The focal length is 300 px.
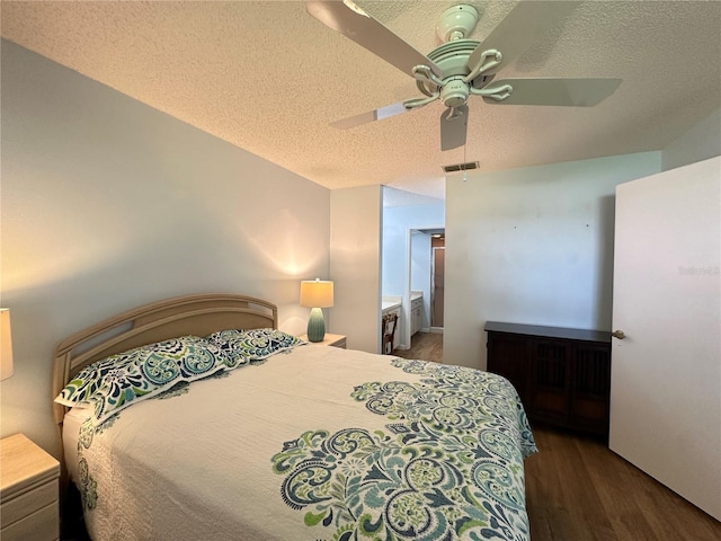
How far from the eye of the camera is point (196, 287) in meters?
2.23

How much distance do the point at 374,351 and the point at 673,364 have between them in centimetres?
252

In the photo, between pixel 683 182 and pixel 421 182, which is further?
pixel 421 182

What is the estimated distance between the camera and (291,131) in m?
2.22

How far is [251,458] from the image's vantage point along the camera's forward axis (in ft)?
3.41

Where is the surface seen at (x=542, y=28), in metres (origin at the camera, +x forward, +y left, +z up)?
(0.91, -0.56, 0.74)

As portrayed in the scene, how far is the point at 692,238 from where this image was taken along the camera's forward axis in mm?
1811

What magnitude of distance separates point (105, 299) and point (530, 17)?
2.35 m

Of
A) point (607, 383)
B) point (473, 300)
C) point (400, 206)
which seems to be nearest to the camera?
point (607, 383)

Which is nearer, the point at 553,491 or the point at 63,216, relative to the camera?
the point at 63,216

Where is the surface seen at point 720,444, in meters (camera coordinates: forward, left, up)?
(1.65, -2.01, -0.97)

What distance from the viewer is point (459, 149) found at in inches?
100

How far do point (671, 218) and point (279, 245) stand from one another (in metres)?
3.05

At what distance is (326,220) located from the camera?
3756mm

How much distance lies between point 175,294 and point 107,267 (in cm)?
43

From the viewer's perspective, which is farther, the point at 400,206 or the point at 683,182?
the point at 400,206

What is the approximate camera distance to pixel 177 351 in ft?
5.66

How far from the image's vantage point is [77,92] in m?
1.61

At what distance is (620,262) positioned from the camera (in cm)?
227

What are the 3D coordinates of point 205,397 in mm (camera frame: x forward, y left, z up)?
(1482, 776, -635)

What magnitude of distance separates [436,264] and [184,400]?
18.0 ft

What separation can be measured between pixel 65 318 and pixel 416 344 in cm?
474

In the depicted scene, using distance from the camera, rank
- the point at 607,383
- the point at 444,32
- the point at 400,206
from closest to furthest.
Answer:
the point at 444,32, the point at 607,383, the point at 400,206
